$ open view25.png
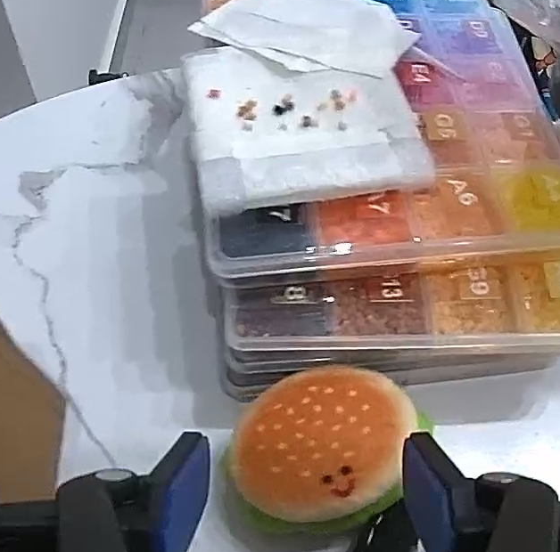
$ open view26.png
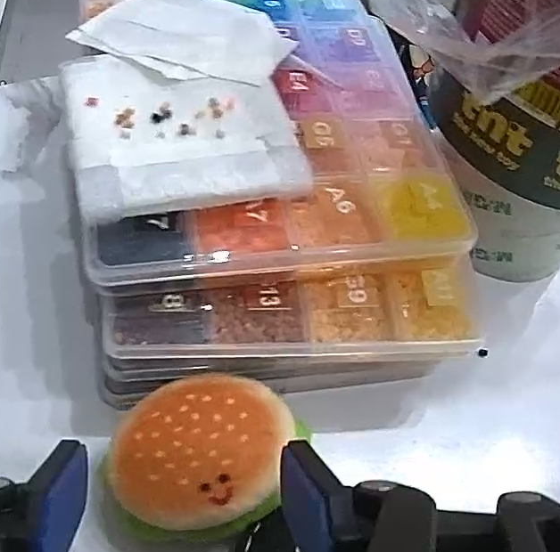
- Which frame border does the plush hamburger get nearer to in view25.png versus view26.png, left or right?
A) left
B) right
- B
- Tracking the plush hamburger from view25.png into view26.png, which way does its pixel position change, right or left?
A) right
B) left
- B
